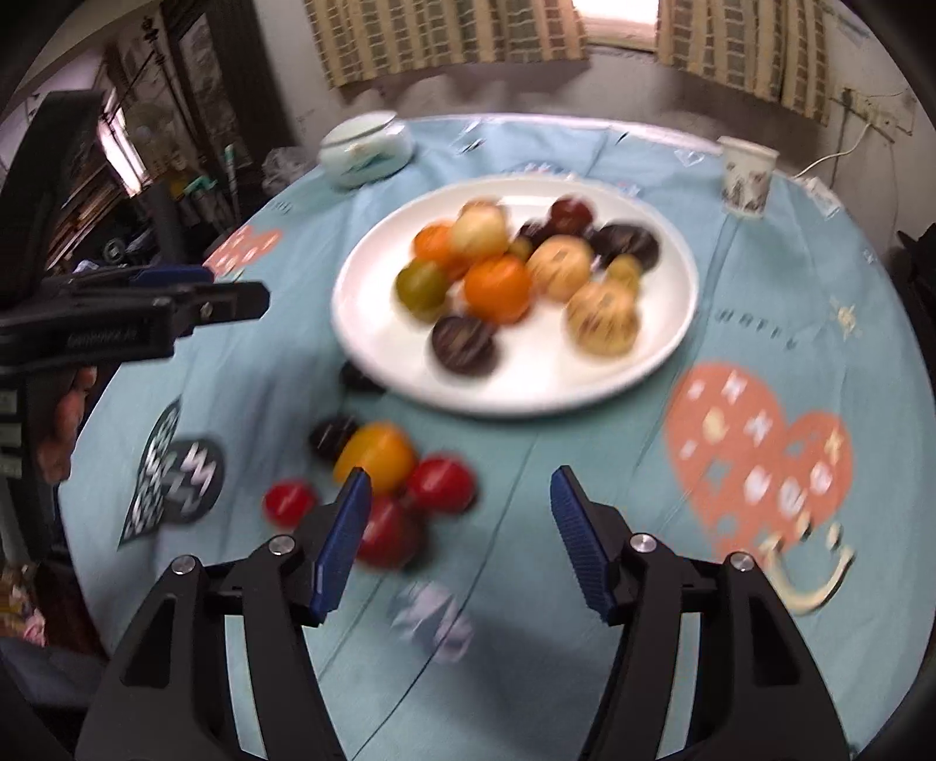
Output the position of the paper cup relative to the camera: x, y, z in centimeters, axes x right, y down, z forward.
[28.8, -20.7, 25.5]
